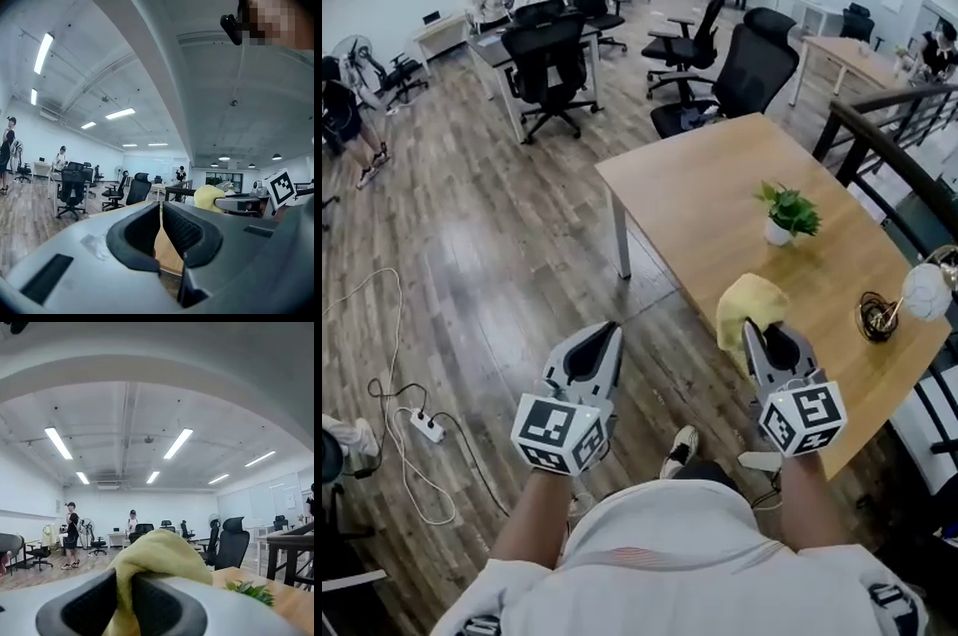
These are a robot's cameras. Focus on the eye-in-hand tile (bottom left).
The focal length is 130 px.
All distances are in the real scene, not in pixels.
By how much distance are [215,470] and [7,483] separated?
7.712 meters

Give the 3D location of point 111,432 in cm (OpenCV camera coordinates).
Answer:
(-97.5, -106.9, 283.2)

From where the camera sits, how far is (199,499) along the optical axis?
253.00 inches

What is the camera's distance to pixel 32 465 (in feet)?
9.769

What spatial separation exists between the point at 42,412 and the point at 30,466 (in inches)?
77.74

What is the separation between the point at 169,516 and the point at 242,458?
396.5cm

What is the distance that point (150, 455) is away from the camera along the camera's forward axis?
16.490 feet

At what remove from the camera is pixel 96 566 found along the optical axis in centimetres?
275.7

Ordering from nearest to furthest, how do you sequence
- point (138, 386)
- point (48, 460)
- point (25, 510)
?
point (138, 386) < point (25, 510) < point (48, 460)

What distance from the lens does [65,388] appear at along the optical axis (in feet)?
5.899

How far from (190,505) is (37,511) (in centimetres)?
627.8

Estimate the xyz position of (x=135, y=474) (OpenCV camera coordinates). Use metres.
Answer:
(-0.953, -0.205, 5.832)

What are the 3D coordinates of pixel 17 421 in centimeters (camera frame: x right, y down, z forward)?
(-283.0, -143.5, 180.8)

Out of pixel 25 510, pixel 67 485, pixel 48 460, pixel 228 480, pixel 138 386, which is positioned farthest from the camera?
pixel 228 480

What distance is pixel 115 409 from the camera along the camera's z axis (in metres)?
2.540

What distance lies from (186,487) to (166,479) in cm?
102.8

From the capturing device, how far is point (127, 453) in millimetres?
4251

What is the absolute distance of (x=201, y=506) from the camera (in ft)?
20.768

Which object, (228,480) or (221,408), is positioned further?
(228,480)

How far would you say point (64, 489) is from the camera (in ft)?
16.011

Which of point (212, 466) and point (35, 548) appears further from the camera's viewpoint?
point (212, 466)

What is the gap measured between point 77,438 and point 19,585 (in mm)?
3605
